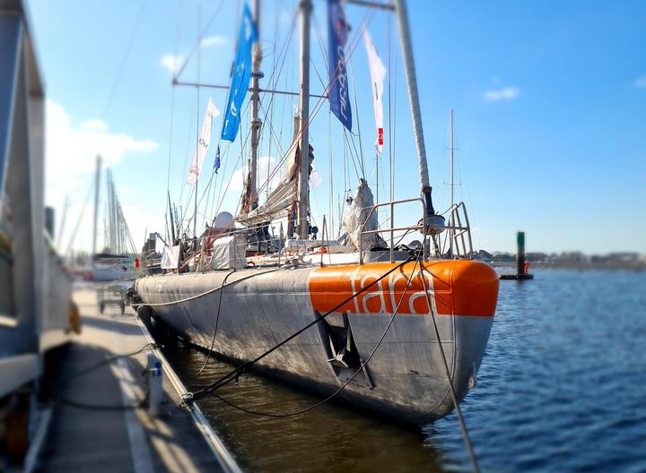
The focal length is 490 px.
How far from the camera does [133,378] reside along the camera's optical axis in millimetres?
3955

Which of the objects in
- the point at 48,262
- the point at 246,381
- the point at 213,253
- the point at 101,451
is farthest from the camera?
the point at 213,253

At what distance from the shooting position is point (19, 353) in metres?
2.48

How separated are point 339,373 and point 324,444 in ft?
4.53

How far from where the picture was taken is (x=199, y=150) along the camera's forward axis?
17547mm

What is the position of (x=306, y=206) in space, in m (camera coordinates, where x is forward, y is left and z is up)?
(11.55, 0.39, 0.71)

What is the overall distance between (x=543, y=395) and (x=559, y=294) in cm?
331

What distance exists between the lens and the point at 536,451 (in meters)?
6.77

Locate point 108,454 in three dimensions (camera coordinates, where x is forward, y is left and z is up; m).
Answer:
(3.83, 1.68, -1.70)

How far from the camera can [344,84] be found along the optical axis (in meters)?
10.4

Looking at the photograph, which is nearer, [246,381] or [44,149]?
[44,149]

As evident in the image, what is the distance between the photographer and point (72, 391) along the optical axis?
282 centimetres

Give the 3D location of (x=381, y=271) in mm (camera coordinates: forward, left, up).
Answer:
(7078, -847, -511)

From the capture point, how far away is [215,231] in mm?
17469

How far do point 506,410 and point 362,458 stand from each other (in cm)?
349

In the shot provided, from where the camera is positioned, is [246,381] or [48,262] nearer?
[48,262]

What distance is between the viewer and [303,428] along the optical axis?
7.61 meters

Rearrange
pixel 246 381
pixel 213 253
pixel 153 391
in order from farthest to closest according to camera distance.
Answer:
pixel 213 253, pixel 246 381, pixel 153 391

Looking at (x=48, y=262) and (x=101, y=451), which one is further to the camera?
(x=101, y=451)

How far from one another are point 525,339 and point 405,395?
952 cm

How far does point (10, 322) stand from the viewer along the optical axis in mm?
2506

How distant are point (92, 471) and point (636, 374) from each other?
935 cm

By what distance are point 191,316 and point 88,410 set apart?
33.2 feet
